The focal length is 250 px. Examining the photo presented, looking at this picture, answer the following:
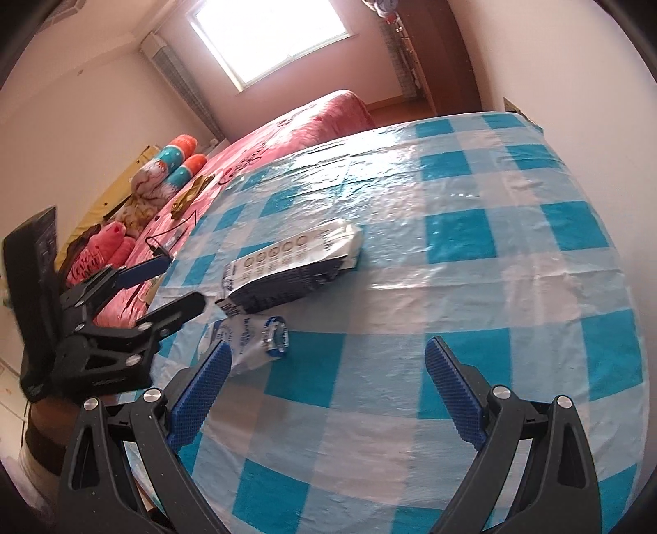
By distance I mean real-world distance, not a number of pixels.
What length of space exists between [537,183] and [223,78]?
10.617 feet

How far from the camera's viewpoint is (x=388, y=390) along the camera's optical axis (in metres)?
0.140

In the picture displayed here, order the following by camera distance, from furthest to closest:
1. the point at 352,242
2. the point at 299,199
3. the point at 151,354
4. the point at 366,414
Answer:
the point at 299,199 → the point at 352,242 → the point at 366,414 → the point at 151,354

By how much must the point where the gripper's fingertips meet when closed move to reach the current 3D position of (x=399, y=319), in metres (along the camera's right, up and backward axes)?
(0.046, 0.004, -0.037)

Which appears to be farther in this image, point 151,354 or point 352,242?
point 352,242

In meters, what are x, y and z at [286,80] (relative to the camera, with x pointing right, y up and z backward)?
(-0.475, 2.035, -2.098)

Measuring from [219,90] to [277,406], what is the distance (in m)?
3.323

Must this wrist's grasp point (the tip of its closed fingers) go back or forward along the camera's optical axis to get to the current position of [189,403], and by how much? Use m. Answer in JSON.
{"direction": "back", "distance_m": 0.060}

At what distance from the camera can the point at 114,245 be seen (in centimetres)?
132.1

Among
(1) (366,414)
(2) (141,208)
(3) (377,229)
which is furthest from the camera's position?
(2) (141,208)

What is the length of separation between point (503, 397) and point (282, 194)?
1.185 ft

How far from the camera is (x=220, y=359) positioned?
0.097 metres

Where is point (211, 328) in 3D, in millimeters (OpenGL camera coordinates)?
(-112, -53, -216)

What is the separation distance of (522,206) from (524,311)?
0.341 feet

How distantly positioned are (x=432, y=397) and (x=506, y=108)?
116.9 cm

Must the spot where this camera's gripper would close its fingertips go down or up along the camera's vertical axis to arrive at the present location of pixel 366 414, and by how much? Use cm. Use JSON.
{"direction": "down", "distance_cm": 5.0}

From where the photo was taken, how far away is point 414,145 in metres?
0.296

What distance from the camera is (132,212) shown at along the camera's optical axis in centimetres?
160.1

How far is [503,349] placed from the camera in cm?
12.1

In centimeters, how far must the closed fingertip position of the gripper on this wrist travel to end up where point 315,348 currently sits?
5.7

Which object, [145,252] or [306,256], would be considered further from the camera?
[145,252]

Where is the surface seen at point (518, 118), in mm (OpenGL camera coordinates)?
(278, 226, -244)

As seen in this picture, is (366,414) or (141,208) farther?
(141,208)

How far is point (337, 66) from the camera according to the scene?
1904mm

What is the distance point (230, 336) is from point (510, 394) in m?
0.197

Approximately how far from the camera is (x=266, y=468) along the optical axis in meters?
0.134

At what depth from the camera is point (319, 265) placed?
0.635ft
